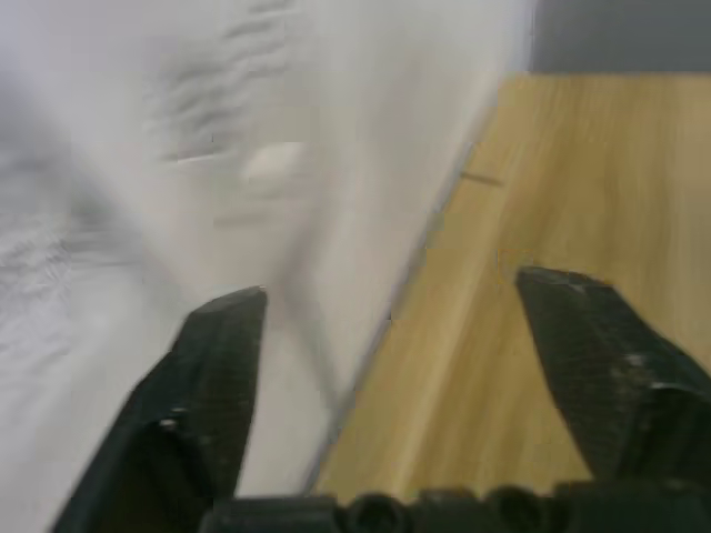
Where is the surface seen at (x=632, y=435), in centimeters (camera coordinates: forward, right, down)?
(6.5, 4.1, 2.5)

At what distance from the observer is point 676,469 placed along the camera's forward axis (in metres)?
0.064

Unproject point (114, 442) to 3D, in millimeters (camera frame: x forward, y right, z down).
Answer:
(61, -33, 24)

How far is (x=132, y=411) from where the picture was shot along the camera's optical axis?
0.208 feet

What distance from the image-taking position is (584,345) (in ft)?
0.250

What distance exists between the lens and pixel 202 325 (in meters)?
0.080

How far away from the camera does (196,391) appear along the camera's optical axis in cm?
6.6

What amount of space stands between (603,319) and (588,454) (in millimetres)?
23

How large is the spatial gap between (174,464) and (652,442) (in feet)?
0.230

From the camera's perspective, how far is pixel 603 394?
0.071 metres

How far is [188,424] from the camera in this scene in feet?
0.208

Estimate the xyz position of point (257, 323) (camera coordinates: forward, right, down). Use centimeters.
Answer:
(9.5, -2.1, 1.2)

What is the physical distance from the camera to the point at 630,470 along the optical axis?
2.64 inches

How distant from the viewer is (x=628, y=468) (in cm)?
6.7
